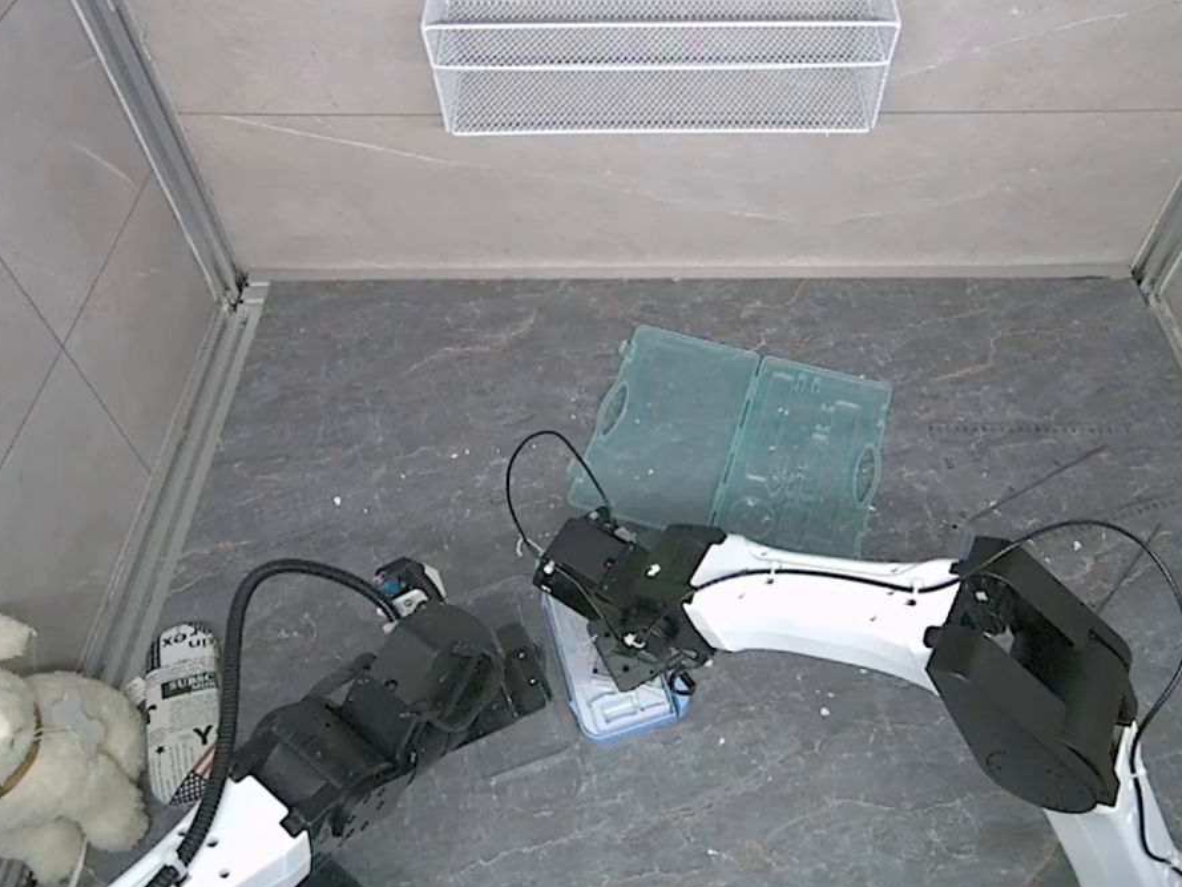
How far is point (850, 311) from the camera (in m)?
1.200
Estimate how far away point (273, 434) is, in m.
1.089
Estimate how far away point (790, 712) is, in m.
0.882
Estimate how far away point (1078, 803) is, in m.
0.512
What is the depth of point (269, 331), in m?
1.181
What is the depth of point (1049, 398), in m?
1.113
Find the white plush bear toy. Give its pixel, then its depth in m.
(60, 770), 0.762 m
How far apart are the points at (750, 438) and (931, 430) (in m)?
0.203
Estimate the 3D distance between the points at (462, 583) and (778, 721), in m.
0.334
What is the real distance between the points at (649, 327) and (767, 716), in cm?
47.7
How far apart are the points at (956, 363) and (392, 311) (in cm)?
68.6
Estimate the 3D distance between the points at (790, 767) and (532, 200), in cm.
69.7
